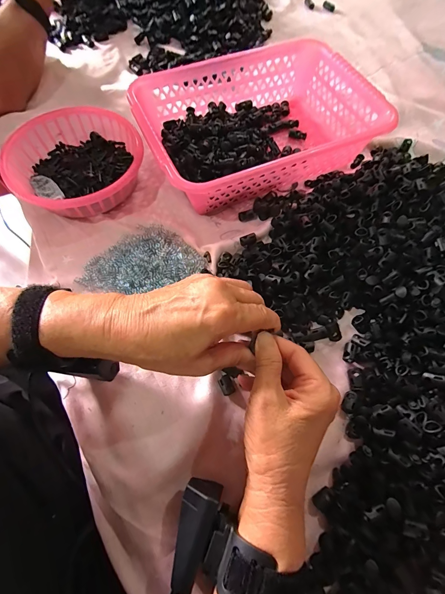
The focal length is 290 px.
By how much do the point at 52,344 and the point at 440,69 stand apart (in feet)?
2.523

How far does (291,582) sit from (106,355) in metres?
0.192

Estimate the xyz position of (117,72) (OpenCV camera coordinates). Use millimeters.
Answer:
(-184, -394, 510)

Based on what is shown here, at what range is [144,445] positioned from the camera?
269 mm

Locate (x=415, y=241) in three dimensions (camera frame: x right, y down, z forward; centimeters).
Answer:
(21.4, -6.2, 31.8)

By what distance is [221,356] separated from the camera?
23.5 cm

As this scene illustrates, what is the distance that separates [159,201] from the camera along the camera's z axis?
399mm

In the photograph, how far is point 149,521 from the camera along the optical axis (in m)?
0.246

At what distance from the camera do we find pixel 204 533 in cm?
21.2

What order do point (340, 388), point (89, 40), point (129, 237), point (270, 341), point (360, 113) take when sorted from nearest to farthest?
point (270, 341) → point (340, 388) → point (129, 237) → point (360, 113) → point (89, 40)

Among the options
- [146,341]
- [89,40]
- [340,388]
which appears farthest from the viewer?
[89,40]

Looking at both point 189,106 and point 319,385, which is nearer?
point 319,385

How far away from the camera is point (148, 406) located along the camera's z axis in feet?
0.941

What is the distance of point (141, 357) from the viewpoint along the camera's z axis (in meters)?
0.209

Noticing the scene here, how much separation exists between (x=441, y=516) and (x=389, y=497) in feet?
0.129

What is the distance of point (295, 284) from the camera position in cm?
31.7

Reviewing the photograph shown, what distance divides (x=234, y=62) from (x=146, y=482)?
540mm

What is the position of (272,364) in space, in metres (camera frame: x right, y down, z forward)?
(0.041, 0.055, 0.231)

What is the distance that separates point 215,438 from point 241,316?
13.9 centimetres

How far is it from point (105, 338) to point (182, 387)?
118 millimetres

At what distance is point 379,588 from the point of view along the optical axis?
219 millimetres

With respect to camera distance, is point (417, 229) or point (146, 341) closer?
point (146, 341)
